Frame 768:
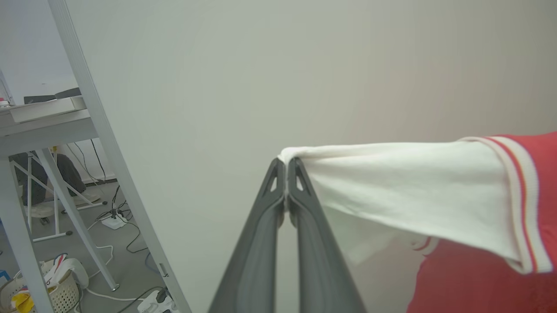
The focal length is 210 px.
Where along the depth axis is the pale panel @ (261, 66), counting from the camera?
24.9 cm
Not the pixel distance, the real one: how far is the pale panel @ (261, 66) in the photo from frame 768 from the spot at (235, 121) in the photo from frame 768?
7.4 cm
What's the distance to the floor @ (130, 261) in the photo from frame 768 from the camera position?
93.6 cm
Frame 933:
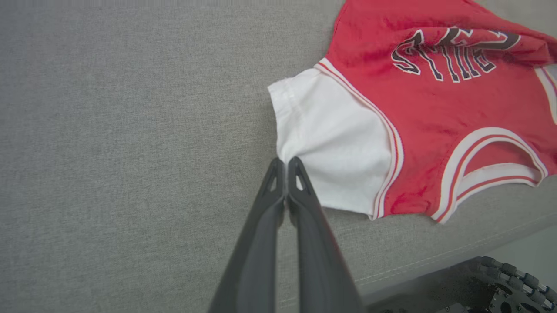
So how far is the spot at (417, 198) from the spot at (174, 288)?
20.9 cm
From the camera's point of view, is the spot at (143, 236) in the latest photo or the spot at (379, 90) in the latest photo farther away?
the spot at (379, 90) in the latest photo
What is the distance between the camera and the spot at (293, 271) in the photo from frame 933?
16.4 cm
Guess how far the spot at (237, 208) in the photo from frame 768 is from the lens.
31.2 cm
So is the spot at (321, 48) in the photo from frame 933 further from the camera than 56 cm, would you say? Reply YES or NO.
NO
